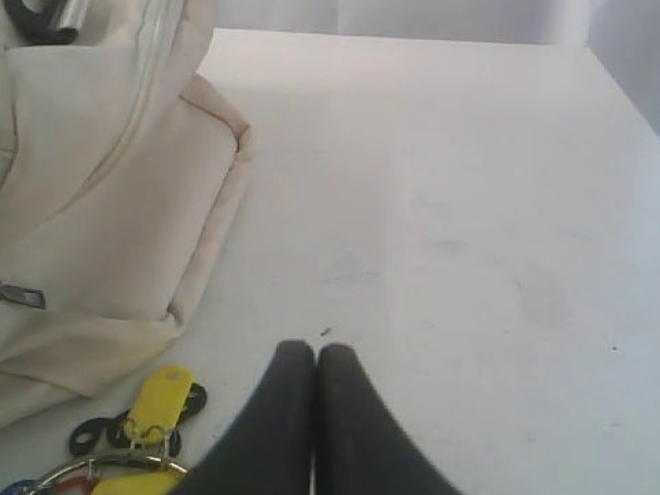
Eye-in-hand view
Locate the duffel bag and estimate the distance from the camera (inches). (55,175), 8.6 in
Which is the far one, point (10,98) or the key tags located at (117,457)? the key tags located at (117,457)
